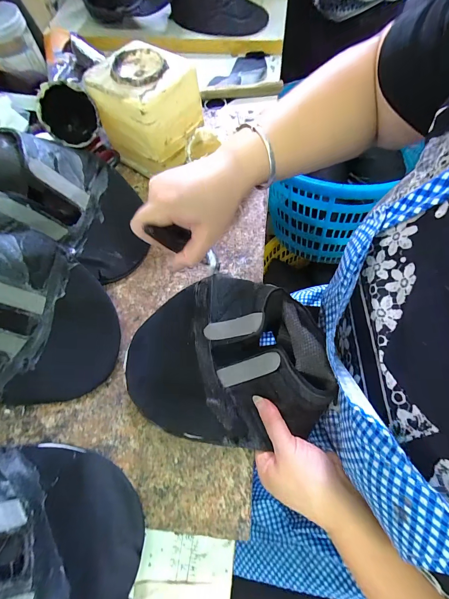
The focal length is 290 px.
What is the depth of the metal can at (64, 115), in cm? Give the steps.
Edge pixels: (68, 83), (68, 146)
Physical span ≈ 8.8 cm
Span in the image = 146 - 83 = 63 px
Distance from the camera = focal length * physical span / span in the image = 290 * 8.8 / 63 = 40.5 cm
